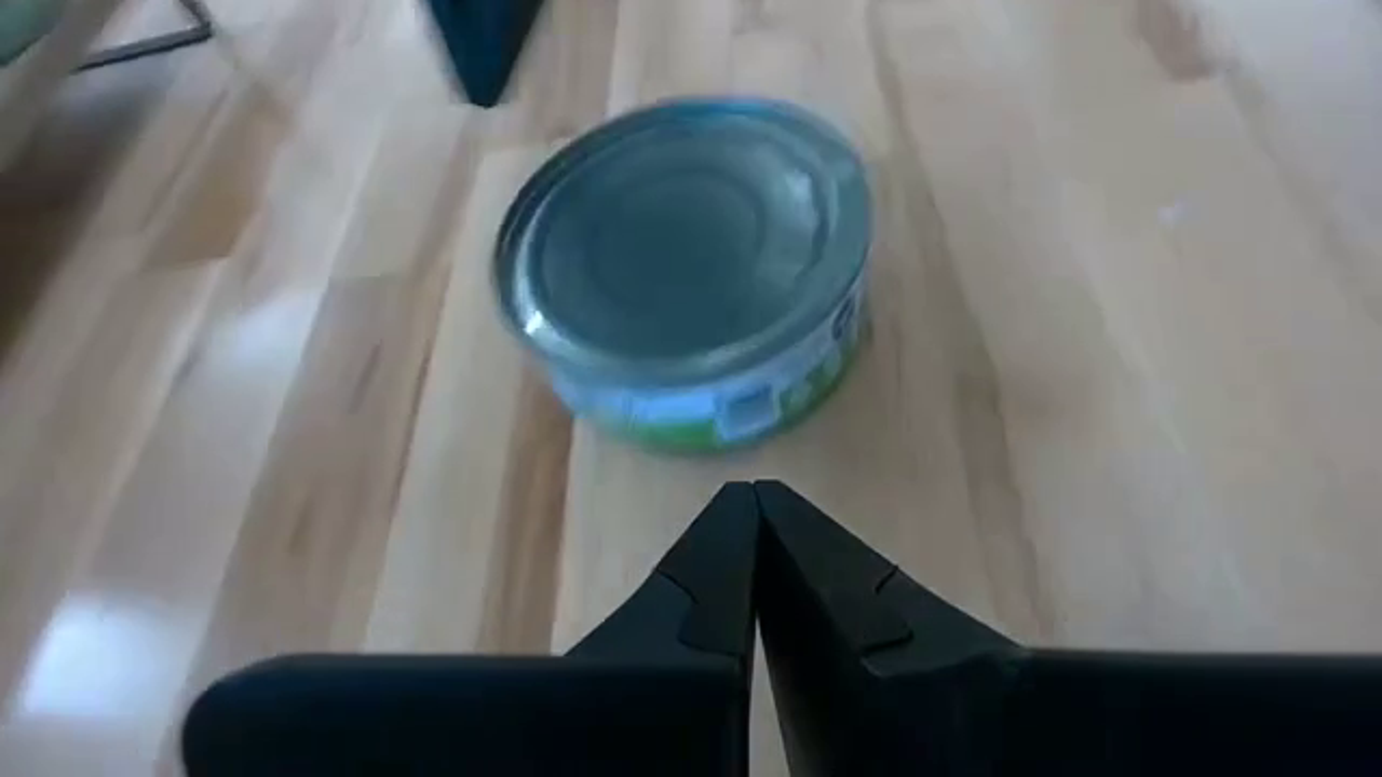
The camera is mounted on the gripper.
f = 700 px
- I need the width of the green-labelled tin at (687,227).
- Roughly 8.0 cm.
- What's the camera depth reading for the green-labelled tin at (687,227)?
- Roughly 15.5 cm.
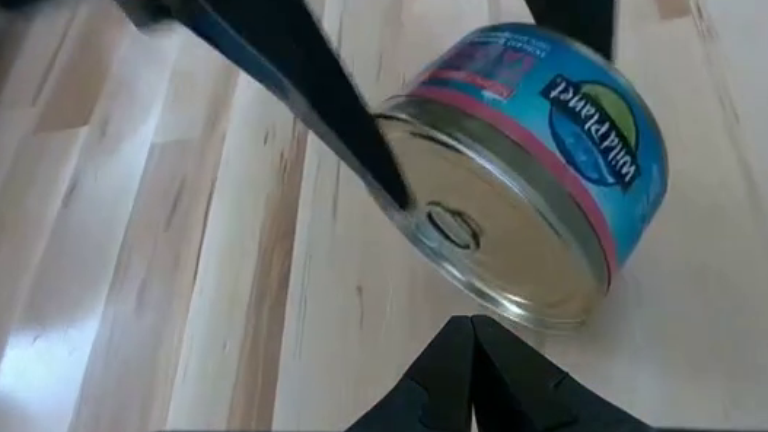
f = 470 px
- I need the width of the tin.
- Roughly 6.8 cm.
- What's the camera depth reading for the tin?
- Roughly 10.1 cm.
